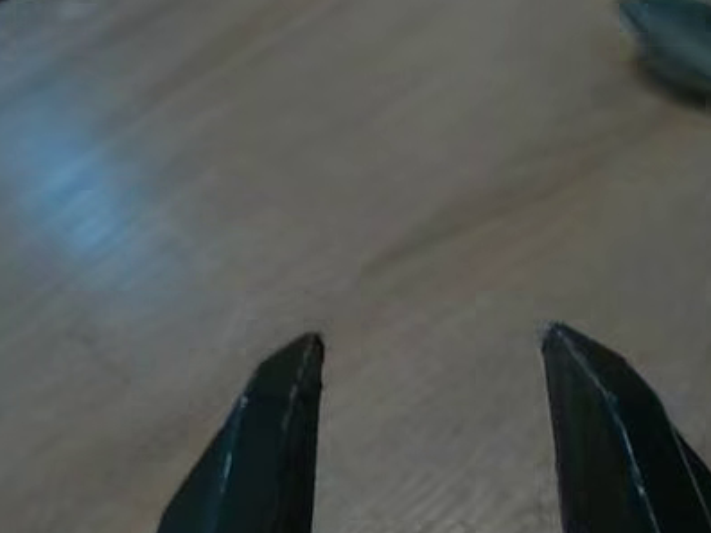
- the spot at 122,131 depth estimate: 316 millimetres
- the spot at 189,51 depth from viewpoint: 353 millimetres
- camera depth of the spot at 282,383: 89 millimetres
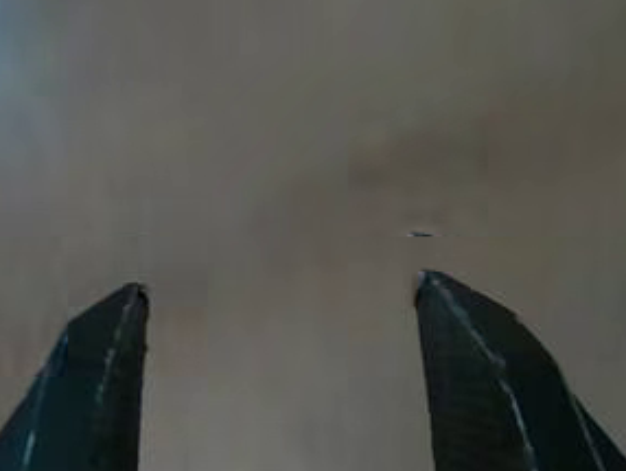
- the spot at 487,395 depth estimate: 86 millimetres
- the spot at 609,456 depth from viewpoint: 78 millimetres
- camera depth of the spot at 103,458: 76 millimetres
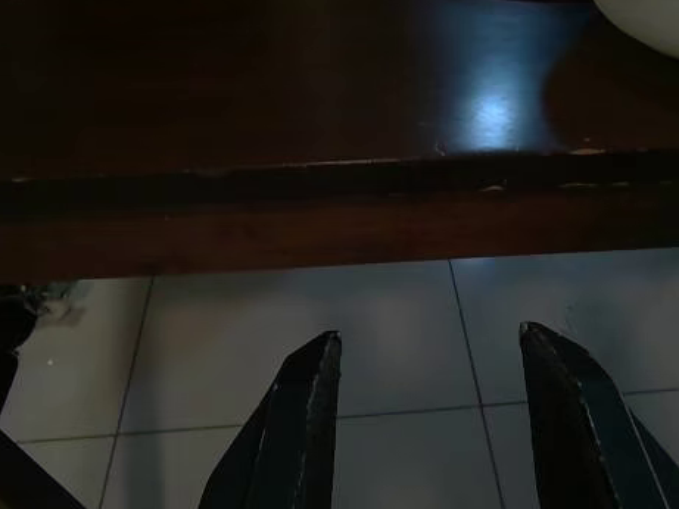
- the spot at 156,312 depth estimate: 1121 millimetres
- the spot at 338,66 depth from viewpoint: 283 millimetres
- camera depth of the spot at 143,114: 266 millimetres
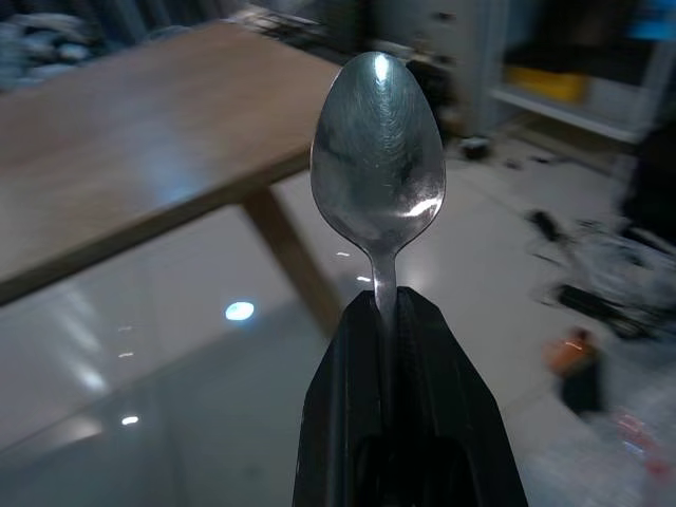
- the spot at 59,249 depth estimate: 310 millimetres
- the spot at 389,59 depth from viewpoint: 136 millimetres
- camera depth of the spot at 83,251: 312 millimetres
